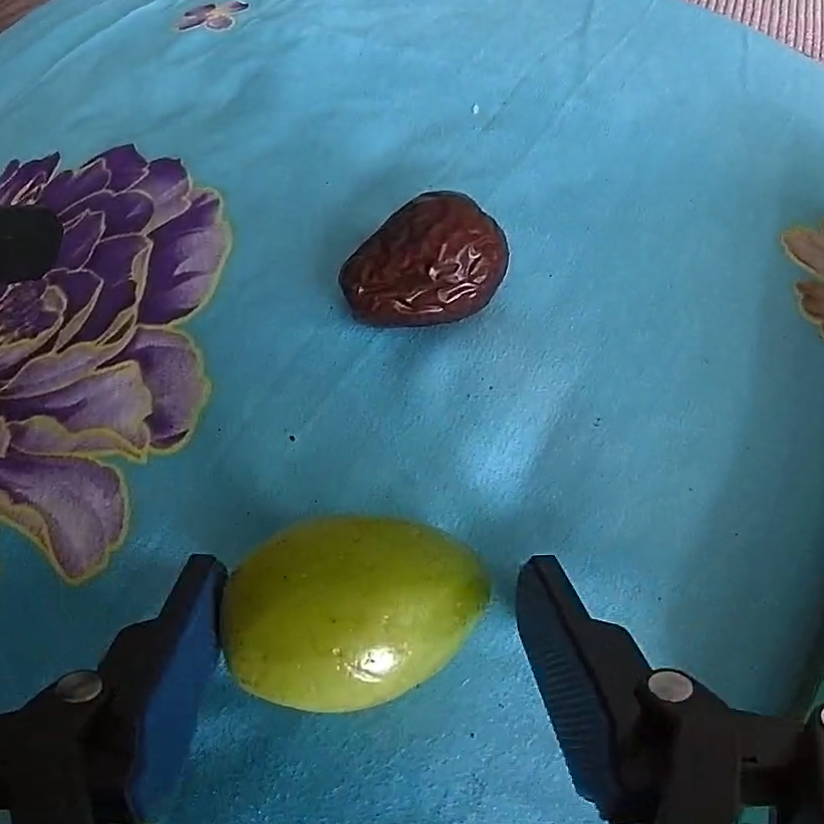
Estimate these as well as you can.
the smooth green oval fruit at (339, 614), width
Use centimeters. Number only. 4.9
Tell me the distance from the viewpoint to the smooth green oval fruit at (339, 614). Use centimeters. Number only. 10.1
